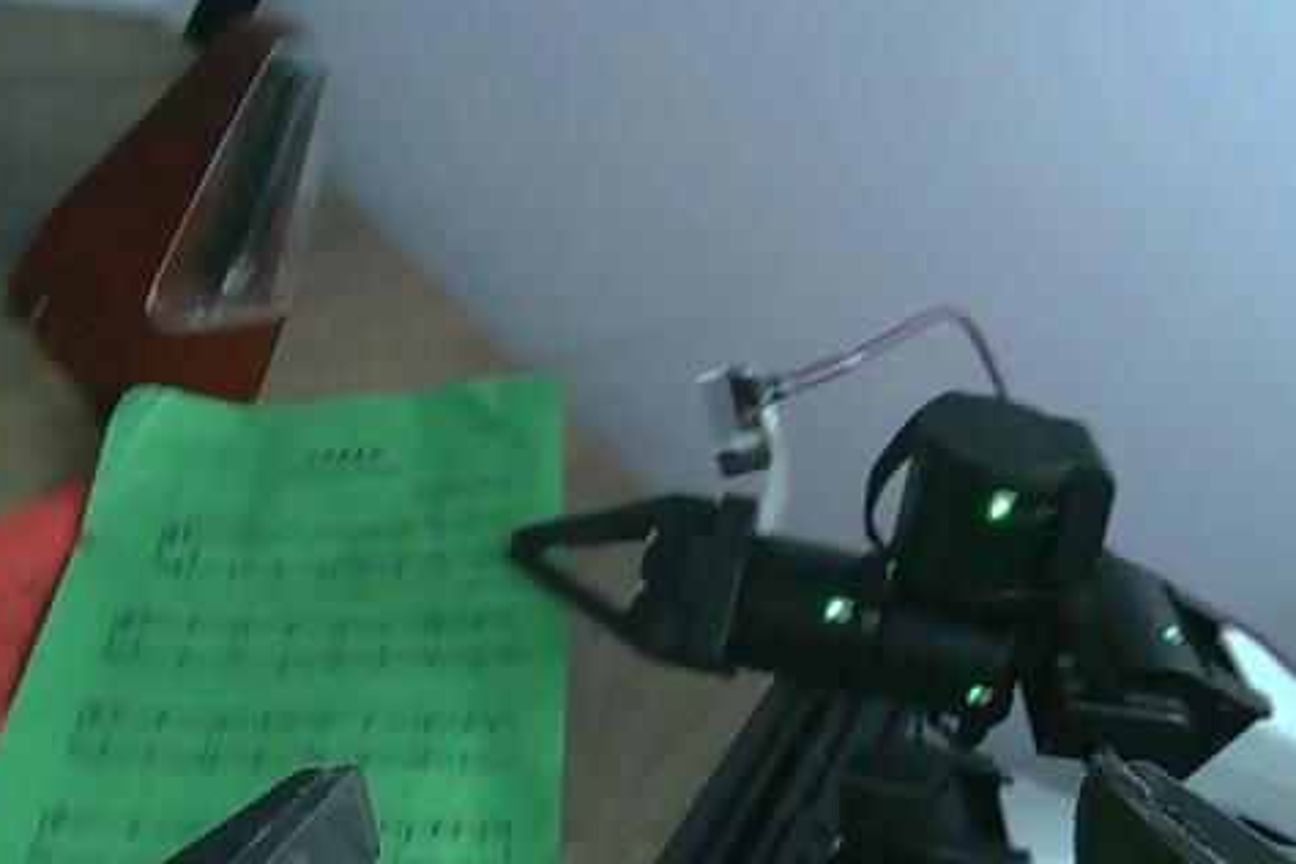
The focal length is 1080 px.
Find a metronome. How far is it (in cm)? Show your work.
Location: (157, 277)
Endpoints: (77, 381), (318, 134)
Apparent span = √((318 − 77)² + (381 − 134)²) = 345 px
Real span ≈ 16.9 cm
Distance from the camera = focal length × real span ÷ apparent span = 1080 × 16.9 ÷ 345 = 52.9 cm
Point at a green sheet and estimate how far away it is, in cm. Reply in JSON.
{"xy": [291, 591], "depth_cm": 45.6}
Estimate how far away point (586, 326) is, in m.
0.85
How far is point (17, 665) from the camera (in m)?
0.41
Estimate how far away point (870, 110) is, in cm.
73.3
